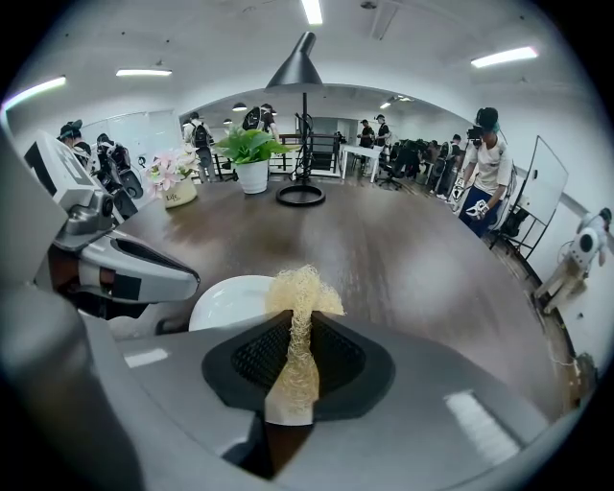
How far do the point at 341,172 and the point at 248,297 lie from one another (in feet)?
12.26

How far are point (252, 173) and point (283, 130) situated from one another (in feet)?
14.77

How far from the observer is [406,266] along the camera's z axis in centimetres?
19.6

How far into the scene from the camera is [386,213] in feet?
1.08

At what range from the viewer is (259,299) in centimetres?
15.1

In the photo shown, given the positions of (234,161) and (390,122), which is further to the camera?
(390,122)

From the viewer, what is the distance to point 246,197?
402 mm

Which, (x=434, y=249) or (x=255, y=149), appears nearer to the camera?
(x=434, y=249)

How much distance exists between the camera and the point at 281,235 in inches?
10.07

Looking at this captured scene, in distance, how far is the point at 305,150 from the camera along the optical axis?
0.41 metres

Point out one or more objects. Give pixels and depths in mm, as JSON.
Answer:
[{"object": "straw-coloured fibre scrubber", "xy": [300, 292], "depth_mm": 108}, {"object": "small white plate", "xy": [224, 299], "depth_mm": 145}]

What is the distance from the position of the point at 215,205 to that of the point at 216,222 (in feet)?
0.34

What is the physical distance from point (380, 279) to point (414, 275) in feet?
0.20

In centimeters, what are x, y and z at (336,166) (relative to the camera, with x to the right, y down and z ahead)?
(78.7, -199.1, 346.9)

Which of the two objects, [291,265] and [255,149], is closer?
[291,265]

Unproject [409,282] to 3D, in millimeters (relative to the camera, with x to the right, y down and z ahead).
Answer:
(143, 55, 173)

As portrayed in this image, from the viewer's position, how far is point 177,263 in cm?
11.5

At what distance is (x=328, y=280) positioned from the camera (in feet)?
0.59
